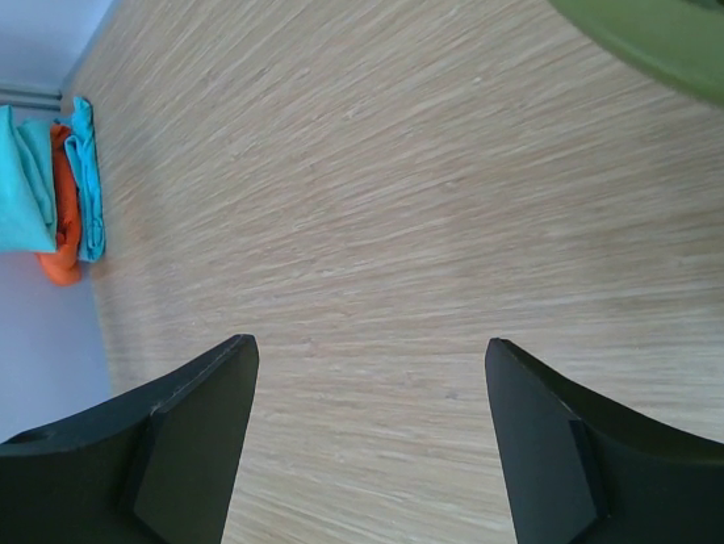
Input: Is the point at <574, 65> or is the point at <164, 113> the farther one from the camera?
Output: point at <164, 113>
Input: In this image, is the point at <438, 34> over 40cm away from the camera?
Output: No.
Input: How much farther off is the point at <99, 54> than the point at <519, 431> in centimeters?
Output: 57.5
